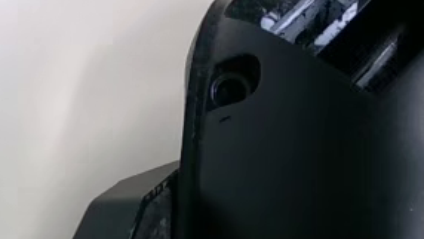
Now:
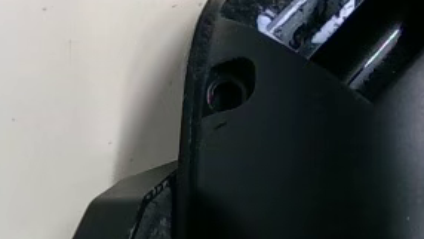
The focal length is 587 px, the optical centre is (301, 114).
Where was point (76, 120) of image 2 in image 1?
out of view
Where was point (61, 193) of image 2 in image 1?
out of view
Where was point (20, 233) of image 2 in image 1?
out of view
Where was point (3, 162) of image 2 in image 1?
out of view
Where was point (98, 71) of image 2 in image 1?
out of view
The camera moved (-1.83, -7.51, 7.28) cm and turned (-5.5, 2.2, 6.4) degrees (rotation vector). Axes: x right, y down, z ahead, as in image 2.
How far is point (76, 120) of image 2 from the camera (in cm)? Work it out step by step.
Match in image 1: out of view, so can't triangulate
Depth ~ 11.2 cm
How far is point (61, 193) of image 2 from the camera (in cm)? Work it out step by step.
Match in image 1: out of view, so can't triangulate
Depth ~ 10.7 cm
